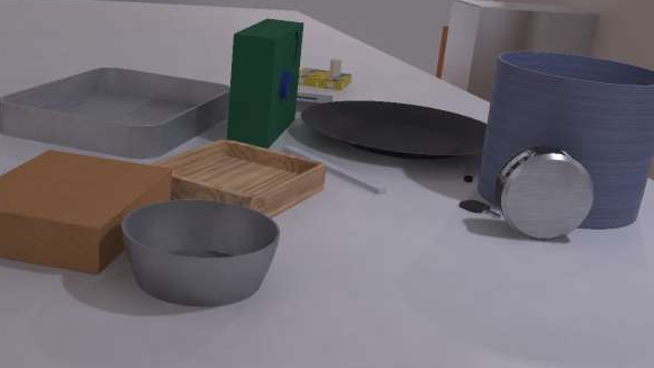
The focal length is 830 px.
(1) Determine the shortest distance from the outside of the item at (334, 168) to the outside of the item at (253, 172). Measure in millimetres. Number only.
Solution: 38
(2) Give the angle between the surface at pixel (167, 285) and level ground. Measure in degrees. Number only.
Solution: 73
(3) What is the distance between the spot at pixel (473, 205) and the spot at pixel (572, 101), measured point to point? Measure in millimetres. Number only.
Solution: 142
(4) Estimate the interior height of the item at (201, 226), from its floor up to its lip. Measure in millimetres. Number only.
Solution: 40
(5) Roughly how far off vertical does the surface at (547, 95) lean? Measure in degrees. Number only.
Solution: 0
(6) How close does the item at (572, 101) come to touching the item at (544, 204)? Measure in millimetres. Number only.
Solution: 12
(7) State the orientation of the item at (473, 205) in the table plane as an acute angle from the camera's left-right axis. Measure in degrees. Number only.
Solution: 51
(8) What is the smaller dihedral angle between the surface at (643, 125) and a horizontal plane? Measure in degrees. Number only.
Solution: 89
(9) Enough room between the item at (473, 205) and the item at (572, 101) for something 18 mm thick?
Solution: no
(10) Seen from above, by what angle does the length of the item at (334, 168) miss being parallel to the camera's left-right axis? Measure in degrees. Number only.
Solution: 50
